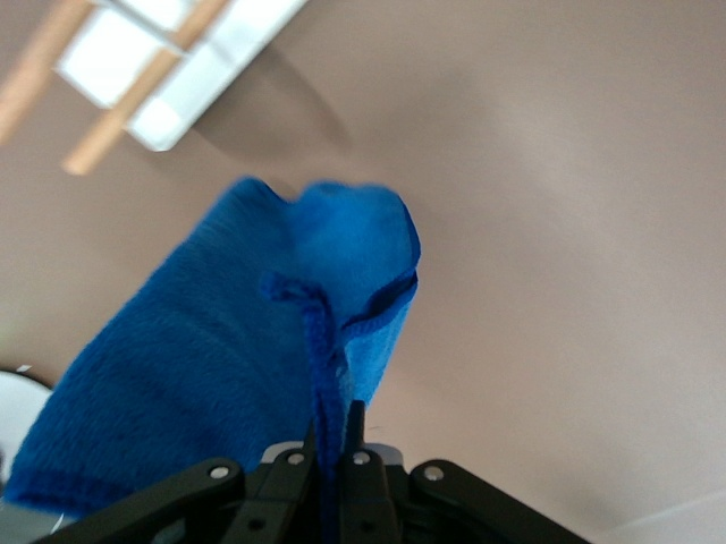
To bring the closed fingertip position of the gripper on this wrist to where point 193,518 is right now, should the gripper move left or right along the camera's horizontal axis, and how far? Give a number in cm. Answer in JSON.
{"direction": "left", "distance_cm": 3.0}

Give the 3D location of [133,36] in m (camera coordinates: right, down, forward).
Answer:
(-0.180, -0.186, 0.337)

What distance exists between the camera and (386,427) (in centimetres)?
64.9

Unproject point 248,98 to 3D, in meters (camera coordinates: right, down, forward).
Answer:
(-0.101, -0.154, 0.376)

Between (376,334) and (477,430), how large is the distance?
46.6 centimetres

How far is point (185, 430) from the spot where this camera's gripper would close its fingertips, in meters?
0.08

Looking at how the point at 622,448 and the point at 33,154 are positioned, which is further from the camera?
the point at 622,448

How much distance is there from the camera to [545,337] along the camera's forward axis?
55.3cm

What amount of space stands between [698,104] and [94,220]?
58.1 centimetres

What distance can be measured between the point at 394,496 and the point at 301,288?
13.2 cm

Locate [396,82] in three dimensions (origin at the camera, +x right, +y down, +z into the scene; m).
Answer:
(0.025, -0.166, 0.373)

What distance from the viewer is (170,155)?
402mm

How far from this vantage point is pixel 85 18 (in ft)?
0.76

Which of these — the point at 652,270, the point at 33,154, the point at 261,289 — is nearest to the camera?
the point at 261,289

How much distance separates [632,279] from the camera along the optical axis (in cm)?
50.5

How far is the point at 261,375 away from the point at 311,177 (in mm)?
235

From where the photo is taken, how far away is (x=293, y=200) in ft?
1.41

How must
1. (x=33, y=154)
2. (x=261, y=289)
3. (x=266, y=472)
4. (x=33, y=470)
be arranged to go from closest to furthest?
(x=266, y=472)
(x=33, y=470)
(x=261, y=289)
(x=33, y=154)

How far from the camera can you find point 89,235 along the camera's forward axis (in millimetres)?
447

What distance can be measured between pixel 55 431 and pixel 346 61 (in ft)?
1.06

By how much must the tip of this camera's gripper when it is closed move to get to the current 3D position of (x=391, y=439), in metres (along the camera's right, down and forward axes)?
(0.049, 0.184, 0.502)

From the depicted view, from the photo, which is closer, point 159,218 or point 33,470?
point 33,470

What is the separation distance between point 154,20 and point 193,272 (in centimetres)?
20.2

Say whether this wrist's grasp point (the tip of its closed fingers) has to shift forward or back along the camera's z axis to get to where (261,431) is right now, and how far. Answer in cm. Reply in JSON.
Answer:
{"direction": "forward", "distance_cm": 5.6}

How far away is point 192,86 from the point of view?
0.36m

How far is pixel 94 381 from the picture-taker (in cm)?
19.9

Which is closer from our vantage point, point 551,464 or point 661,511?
point 551,464
